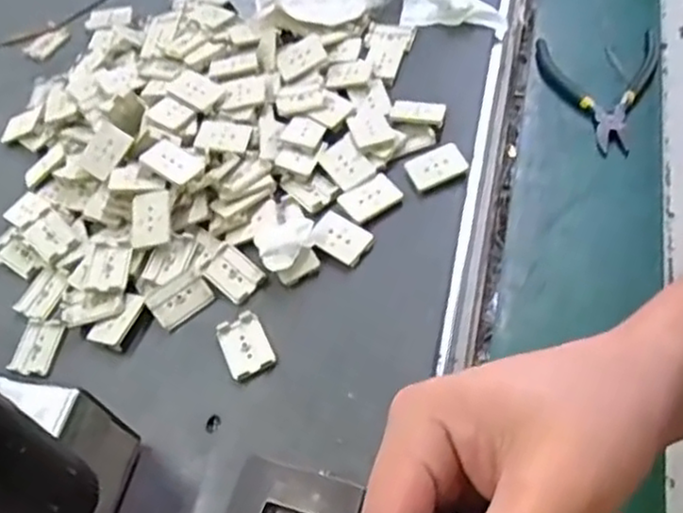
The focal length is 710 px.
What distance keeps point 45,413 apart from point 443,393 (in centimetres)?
21.6

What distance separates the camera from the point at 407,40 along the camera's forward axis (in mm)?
552

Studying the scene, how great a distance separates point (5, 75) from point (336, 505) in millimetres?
489

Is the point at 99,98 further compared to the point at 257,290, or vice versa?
the point at 99,98

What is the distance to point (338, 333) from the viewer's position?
42.9cm

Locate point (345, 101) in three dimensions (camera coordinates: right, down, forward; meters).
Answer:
(0.003, -0.113, 0.516)

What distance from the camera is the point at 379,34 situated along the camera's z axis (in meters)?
0.561

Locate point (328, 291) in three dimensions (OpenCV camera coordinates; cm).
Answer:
(-0.8, 2.2, 44.6)

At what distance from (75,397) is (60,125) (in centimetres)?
28.2

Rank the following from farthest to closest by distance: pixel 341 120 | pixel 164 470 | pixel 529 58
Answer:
1. pixel 529 58
2. pixel 341 120
3. pixel 164 470

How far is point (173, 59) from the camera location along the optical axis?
1.822ft

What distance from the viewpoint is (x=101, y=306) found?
17.79 inches

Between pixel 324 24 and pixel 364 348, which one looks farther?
pixel 324 24

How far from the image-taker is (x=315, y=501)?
0.349m

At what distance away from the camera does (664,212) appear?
0.472 m

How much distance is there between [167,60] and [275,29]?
8.9 centimetres

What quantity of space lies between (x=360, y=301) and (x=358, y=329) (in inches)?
0.77

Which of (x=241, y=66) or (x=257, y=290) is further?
(x=241, y=66)

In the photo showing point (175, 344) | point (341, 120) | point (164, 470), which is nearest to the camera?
point (164, 470)

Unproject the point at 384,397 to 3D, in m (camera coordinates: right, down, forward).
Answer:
(0.024, 0.080, 0.402)

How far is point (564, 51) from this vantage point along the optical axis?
559mm

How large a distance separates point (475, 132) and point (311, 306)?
0.562 feet

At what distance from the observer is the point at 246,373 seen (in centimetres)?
41.9
